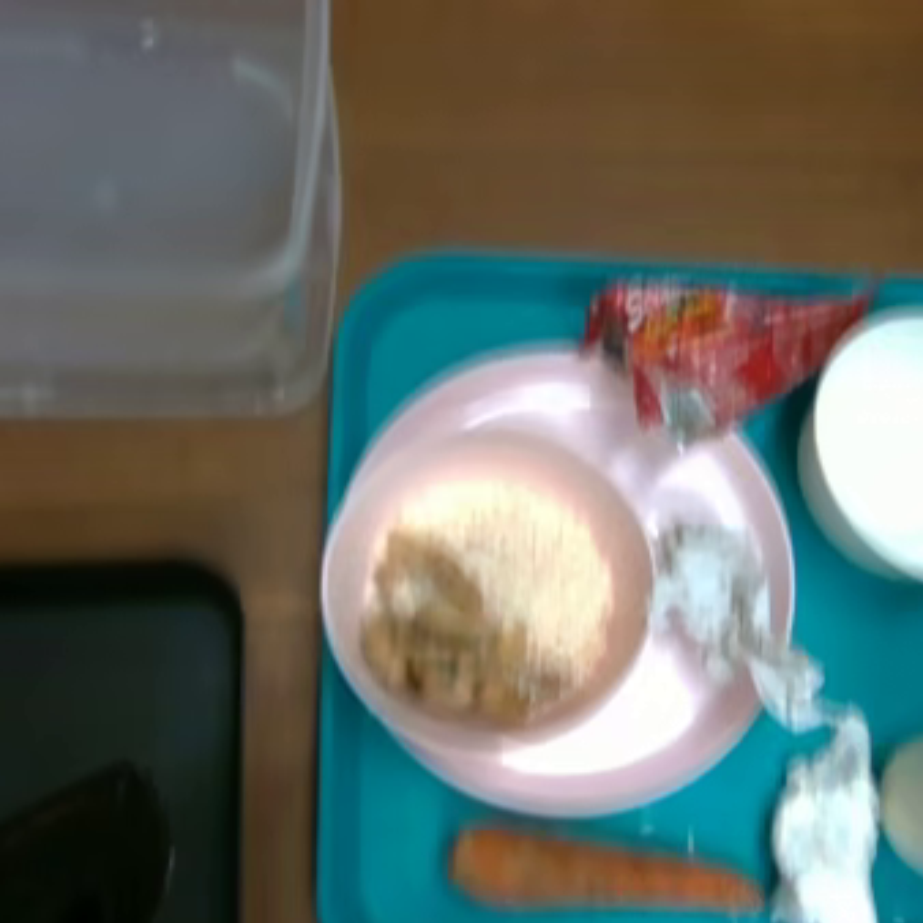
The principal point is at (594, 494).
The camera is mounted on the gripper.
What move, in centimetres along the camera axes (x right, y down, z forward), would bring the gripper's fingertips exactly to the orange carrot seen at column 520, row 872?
(-2.5, 10.0, 21.9)
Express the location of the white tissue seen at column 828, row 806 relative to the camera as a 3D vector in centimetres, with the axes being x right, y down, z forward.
(9.4, 12.4, 35.1)
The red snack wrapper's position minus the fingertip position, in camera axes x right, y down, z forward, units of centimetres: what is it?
(5.4, -9.6, 29.0)
